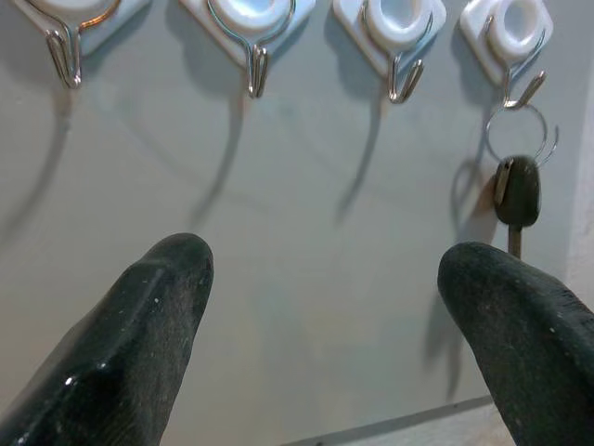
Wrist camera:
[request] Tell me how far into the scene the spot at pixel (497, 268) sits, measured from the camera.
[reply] Close to 8.0cm.
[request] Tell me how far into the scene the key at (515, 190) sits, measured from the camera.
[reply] Close to 18.2cm.
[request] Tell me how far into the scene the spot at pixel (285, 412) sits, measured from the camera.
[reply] Close to 18.0cm.
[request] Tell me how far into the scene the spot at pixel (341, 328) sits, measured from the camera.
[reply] Close to 18.2cm.
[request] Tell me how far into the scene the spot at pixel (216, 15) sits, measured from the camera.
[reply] Close to 13.7cm.
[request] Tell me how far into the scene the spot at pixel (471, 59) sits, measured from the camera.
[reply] Close to 17.9cm.
